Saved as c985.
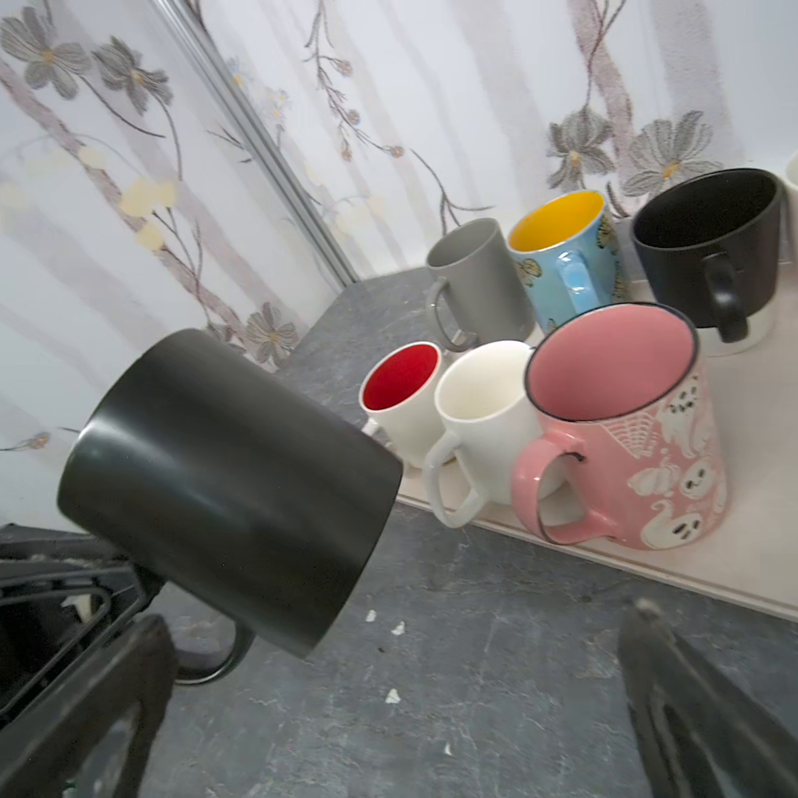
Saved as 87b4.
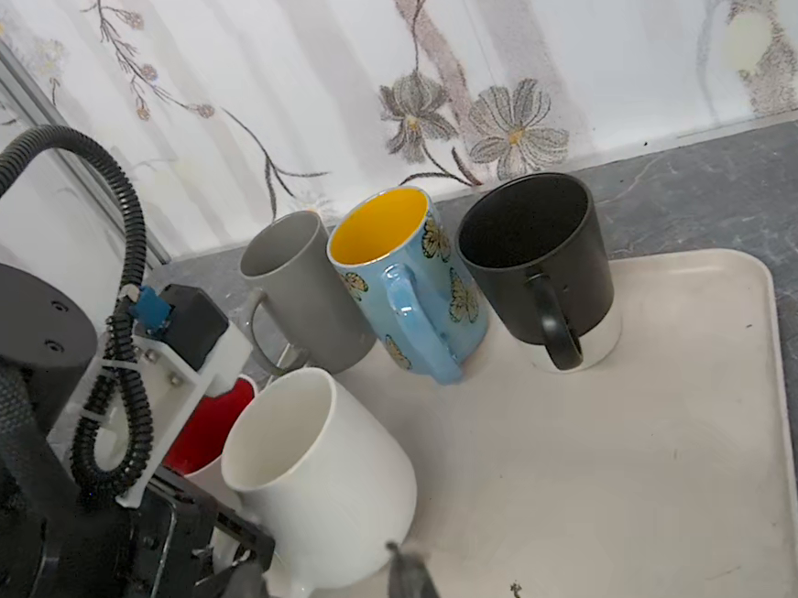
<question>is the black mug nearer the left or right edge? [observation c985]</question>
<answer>right</answer>
